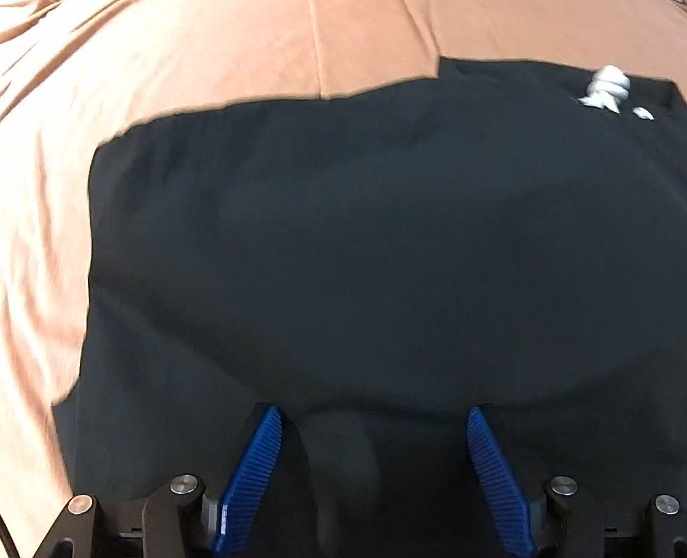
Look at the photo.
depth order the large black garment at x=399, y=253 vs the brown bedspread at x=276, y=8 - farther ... The brown bedspread.
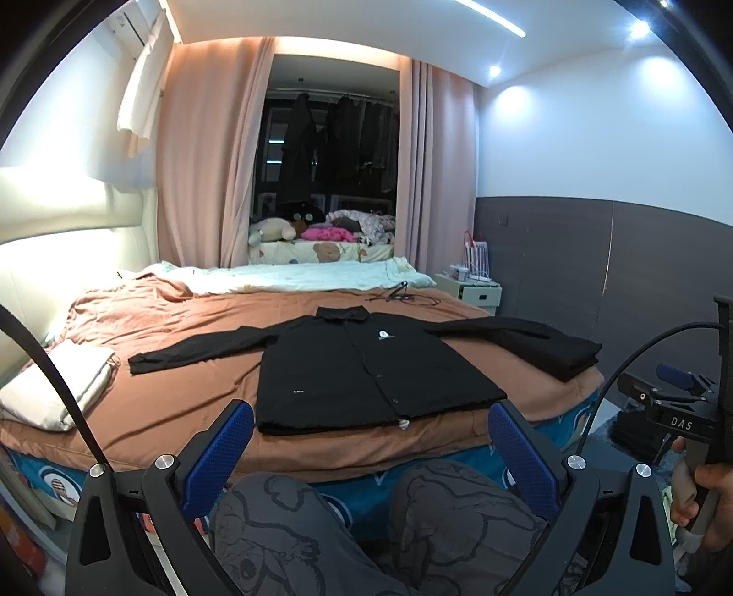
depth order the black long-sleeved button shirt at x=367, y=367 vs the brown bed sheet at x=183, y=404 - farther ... The black long-sleeved button shirt.
